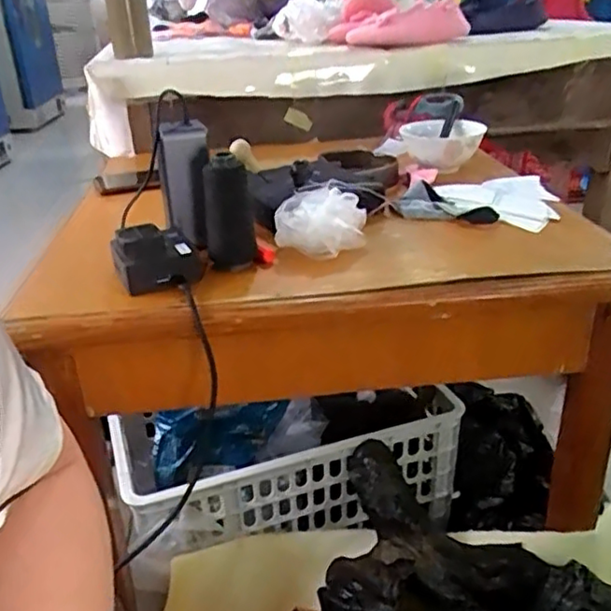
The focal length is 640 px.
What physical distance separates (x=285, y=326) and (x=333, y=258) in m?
0.11

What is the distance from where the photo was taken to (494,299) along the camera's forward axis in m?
0.59

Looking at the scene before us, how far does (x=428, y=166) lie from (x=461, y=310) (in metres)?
0.36

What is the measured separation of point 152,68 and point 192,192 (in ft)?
1.81

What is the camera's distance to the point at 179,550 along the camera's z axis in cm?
81.2

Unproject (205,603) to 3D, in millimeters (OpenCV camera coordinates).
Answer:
(-124, 369, 795)

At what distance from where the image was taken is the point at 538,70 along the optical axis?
1.16 meters

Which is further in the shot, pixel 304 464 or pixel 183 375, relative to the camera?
pixel 304 464

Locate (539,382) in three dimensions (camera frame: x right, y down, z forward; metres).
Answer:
(0.422, 0.139, 1.157)

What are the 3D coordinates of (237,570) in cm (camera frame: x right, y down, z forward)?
(-8.7, 34.1, 82.6)

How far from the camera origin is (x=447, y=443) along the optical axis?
36.79 inches

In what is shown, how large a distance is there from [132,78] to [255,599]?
0.83 metres

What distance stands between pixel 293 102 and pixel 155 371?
0.73 m

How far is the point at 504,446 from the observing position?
1.04 m

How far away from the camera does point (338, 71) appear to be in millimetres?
1186

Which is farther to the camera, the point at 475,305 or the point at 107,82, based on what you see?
the point at 107,82

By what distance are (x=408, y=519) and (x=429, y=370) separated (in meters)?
0.29

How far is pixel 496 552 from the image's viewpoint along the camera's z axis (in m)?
0.78

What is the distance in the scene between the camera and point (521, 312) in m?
0.59

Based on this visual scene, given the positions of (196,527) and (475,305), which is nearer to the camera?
(475,305)

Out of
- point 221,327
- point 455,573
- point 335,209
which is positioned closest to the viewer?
point 221,327

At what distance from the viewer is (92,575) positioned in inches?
12.87

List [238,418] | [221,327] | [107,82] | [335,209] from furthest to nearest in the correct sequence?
1. [107,82]
2. [238,418]
3. [335,209]
4. [221,327]
